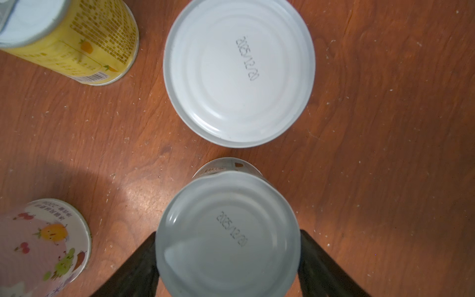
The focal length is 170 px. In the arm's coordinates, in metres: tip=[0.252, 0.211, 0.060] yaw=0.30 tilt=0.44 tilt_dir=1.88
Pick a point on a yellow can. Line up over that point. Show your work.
Yellow can: pixel (78, 37)
Going straight down, the gripper lands at: (225, 240)
Error right in the image ≈ -0.086 m
Error up in the image ≈ 0.110 m
Image right, in the arm's axes = (cos(yaw), sin(yaw)) = (cos(0.30), sin(0.30)) = (0.955, 0.296)
Image up, in the arm's axes = (-sin(yaw), cos(yaw)) = (-0.296, 0.955)
Move = error right * image right + error up * image up = -0.086 * (0.955, 0.296) + 0.110 * (-0.296, 0.955) = (-0.115, 0.080) m
Target = tip + move = (0.252, 0.211) + (-0.115, 0.080) = (0.137, 0.291) m
Distance to move = sqrt((-0.115)^2 + 0.080^2) = 0.140 m
Already lined up (within 0.02 m)? 0.140 >= 0.02, so no
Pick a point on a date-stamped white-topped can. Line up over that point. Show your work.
Date-stamped white-topped can: pixel (240, 56)
Going straight down, the gripper lands at: (225, 240)
Error right in the image ≈ 0.008 m
Error up in the image ≈ 0.093 m
Image right, in the arm's axes = (cos(yaw), sin(yaw)) = (cos(0.30), sin(0.30)) = (0.955, 0.296)
Image up, in the arm's axes = (-sin(yaw), cos(yaw)) = (-0.296, 0.955)
Move = error right * image right + error up * image up = 0.008 * (0.955, 0.296) + 0.093 * (-0.296, 0.955) = (-0.020, 0.091) m
Target = tip + move = (0.252, 0.211) + (-0.020, 0.091) = (0.232, 0.302) m
Distance to move = sqrt((-0.020)^2 + 0.091^2) = 0.093 m
Already lined up (within 0.02 m)? 0.093 >= 0.02, so no
